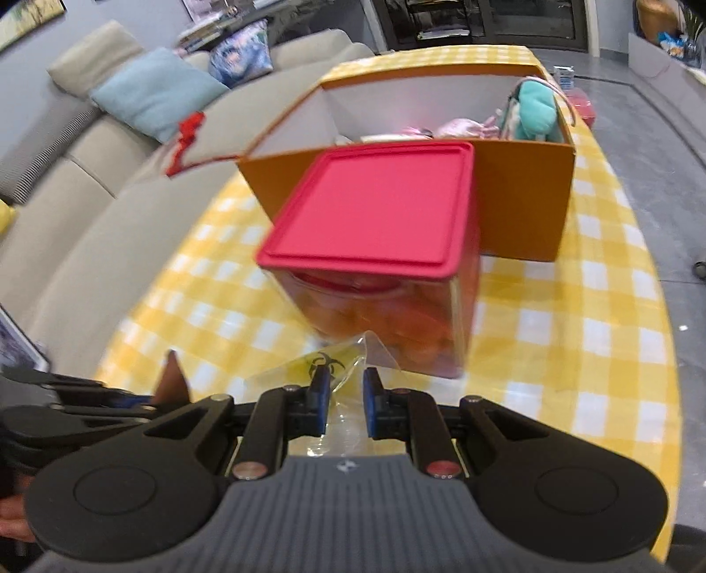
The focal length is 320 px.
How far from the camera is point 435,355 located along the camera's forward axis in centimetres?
21.1

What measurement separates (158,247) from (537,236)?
1.818 ft

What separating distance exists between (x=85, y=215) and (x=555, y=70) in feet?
5.334

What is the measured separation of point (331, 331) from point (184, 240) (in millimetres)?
374

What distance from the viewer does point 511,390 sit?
0.676 ft

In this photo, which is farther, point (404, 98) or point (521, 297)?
point (404, 98)

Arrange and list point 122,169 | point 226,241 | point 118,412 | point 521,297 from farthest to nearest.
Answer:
point 122,169 > point 226,241 > point 521,297 > point 118,412

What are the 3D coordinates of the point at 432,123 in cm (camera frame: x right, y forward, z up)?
(11.4, 39.1, 23.4)

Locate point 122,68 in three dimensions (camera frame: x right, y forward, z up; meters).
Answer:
(-0.899, 0.850, 0.915)

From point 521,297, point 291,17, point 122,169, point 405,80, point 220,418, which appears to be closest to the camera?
point 220,418

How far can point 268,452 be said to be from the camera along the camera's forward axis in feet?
0.205

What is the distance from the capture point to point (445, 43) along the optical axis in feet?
5.915

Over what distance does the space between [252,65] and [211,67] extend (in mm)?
269

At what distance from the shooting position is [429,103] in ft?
1.205

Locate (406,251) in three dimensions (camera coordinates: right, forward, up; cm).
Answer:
(2.8, 15.7, 2.2)

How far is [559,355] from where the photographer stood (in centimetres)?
20.6

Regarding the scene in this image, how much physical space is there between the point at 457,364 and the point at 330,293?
0.101 m

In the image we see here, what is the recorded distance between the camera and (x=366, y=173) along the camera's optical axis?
8.26 inches

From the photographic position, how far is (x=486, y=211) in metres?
0.237

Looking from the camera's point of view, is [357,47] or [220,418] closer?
[220,418]

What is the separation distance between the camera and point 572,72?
0.707 metres

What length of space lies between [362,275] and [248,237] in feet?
0.952

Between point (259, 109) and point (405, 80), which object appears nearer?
point (405, 80)
